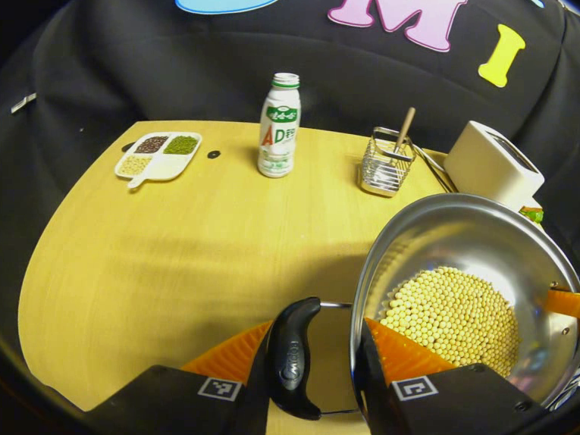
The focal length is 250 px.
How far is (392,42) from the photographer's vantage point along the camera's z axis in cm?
43.1

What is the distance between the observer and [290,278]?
0.977 ft

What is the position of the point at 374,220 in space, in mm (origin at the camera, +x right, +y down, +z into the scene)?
(139, 7, 380)

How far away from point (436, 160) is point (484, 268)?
448 mm

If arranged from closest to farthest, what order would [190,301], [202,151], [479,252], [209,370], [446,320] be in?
[209,370] → [446,320] → [479,252] → [190,301] → [202,151]

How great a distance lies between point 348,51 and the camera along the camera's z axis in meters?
0.470

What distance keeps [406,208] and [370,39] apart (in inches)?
23.19

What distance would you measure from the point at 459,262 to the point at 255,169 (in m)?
0.375

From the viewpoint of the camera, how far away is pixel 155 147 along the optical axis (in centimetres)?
43.6

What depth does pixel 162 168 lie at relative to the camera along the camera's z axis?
0.394 m

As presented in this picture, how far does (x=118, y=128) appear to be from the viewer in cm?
55.1

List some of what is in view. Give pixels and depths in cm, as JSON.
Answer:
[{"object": "wooden table", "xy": [173, 261], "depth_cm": 29.4}, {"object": "white bottle", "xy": [278, 127], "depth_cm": 34.6}, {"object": "steel pot", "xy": [478, 239], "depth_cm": 19.3}]

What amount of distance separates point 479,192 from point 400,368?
0.477m

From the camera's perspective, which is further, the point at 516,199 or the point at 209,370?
the point at 516,199

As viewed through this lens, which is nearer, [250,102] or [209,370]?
[209,370]

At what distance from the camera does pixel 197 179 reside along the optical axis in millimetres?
408

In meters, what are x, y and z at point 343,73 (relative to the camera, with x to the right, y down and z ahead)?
(0.128, -0.433, 0.523)

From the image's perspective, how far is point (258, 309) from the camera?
0.866 ft
